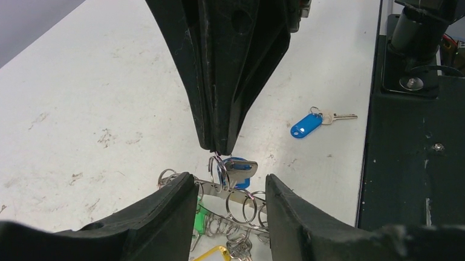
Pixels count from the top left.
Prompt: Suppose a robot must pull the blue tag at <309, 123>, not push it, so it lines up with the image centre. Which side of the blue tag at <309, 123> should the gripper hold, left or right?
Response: left

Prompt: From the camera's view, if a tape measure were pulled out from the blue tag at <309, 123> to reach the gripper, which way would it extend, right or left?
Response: left

